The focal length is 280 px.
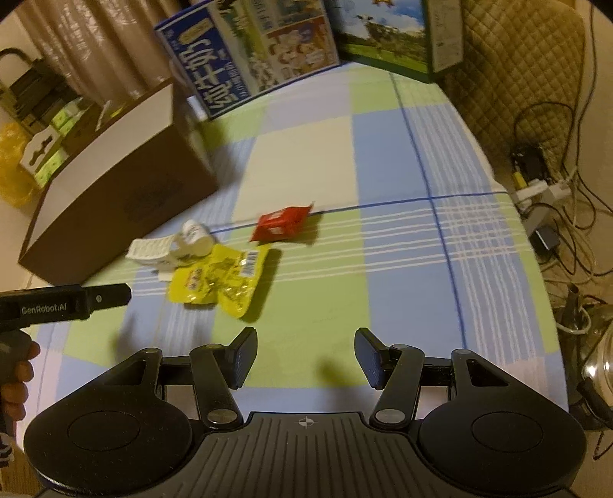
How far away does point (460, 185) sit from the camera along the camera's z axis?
264mm

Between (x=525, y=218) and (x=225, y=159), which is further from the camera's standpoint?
(x=525, y=218)

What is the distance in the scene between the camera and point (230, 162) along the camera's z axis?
386 millimetres

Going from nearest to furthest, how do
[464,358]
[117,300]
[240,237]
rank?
[464,358] → [117,300] → [240,237]

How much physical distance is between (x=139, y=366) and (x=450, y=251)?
0.247m

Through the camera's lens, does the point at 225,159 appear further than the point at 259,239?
Yes

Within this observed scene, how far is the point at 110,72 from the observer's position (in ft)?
3.729

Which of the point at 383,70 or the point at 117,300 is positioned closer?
the point at 117,300

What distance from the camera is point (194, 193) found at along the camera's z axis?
1.144 ft

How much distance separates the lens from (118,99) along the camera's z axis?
1.321m

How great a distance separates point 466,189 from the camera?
0.261 meters

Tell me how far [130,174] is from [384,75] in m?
0.428

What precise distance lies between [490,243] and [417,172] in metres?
0.114

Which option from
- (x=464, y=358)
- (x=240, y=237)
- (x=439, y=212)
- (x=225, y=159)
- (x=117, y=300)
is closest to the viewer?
(x=464, y=358)

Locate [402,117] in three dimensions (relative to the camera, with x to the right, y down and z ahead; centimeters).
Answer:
(13.1, -20.1, 33.7)

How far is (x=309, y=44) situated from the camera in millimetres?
406

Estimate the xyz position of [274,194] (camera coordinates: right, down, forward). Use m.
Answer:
(-0.038, -0.083, 0.328)

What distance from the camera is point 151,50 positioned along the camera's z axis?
1.086 m

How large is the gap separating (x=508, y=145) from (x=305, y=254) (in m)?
0.656

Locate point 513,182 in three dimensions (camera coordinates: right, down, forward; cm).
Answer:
(52.6, -20.9, 56.5)

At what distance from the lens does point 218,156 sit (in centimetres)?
40.4

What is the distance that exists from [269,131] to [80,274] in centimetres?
37.7

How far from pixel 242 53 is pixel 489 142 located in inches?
23.32
